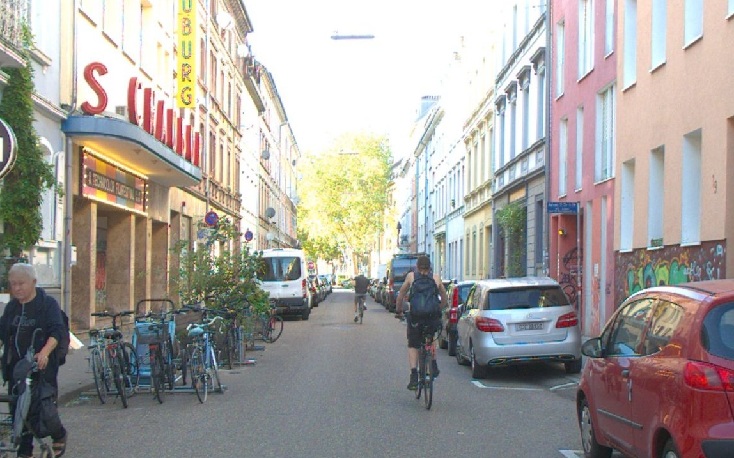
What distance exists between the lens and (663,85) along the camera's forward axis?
19.4m

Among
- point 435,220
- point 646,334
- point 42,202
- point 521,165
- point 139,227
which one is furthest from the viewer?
point 435,220

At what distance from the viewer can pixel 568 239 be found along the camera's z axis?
2918 centimetres

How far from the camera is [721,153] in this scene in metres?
16.2

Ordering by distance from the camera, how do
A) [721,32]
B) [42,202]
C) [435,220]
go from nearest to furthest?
[721,32], [42,202], [435,220]

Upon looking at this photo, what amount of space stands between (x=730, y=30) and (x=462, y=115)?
3949cm

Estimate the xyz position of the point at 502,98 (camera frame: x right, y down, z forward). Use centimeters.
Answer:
(520, -479, 3991)

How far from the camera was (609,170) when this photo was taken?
24154 mm

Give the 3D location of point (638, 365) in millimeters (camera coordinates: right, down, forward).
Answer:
(1977, 947, 7473)

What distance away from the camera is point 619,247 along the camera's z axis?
2220 cm

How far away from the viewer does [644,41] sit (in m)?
20.8

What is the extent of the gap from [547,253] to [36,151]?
16913mm

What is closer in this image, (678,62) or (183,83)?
(678,62)

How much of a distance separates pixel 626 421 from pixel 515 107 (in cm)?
3149

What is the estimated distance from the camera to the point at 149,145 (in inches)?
928

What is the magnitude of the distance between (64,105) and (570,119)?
13609 mm

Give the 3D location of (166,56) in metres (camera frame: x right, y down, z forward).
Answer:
(-6.22, -5.11, 32.33)

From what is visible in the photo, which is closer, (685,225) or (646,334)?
(646,334)

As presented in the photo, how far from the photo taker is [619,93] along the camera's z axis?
22.5 metres

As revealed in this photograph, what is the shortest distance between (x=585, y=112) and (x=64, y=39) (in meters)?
12.8

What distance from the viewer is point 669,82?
18980 mm

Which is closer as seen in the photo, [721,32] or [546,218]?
[721,32]

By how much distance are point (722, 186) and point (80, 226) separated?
14059mm
